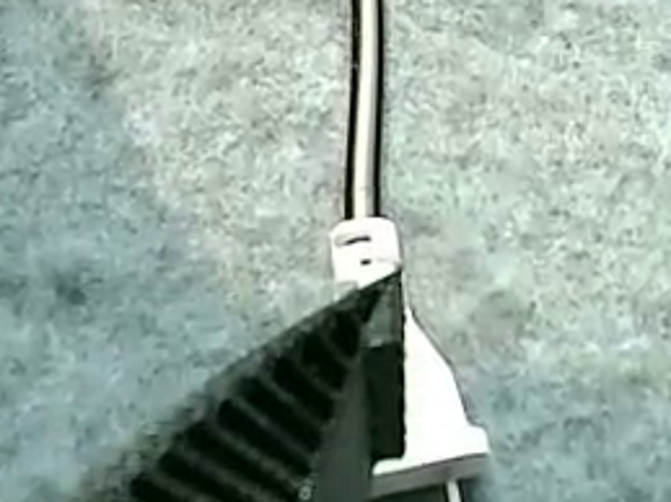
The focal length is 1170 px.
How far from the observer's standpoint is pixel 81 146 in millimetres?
185

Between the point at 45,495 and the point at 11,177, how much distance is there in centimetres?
4.9

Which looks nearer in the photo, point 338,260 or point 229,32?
point 338,260

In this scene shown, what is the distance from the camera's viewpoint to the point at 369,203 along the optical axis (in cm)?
17.4

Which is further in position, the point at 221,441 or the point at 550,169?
the point at 550,169

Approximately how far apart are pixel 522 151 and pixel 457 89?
0.015 metres

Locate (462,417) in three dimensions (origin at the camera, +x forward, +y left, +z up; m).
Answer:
(0.156, -0.017, -0.022)

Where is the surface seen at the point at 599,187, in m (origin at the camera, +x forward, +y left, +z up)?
(0.178, -0.041, 0.010)

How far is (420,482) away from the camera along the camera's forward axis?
0.156 meters

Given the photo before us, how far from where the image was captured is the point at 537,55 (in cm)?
18.7

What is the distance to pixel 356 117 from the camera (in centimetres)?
18.1

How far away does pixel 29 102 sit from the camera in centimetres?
18.9

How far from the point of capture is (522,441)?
165mm

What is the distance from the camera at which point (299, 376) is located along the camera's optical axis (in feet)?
0.371

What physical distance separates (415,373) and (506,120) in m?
0.047

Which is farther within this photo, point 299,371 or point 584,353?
point 584,353

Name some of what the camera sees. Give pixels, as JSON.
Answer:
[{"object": "loose plug", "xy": [418, 417]}]
